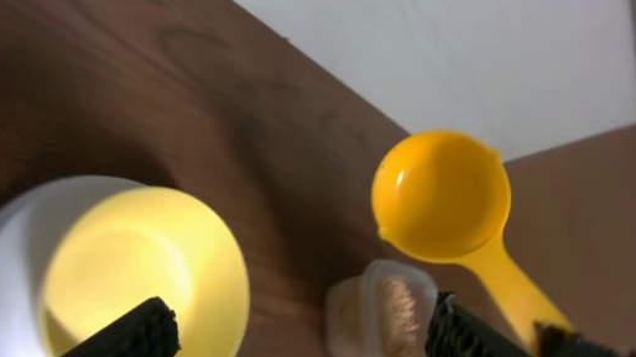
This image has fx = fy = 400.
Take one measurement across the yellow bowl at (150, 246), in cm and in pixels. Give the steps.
Real size: about 11.5 cm
Opposite edges: (58, 250), (246, 326)
Apparent size = sqrt((246 - 58)^2 + (326 - 250)^2) = 203 px
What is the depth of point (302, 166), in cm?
48.3
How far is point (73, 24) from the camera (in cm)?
30.4
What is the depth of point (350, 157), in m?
0.58
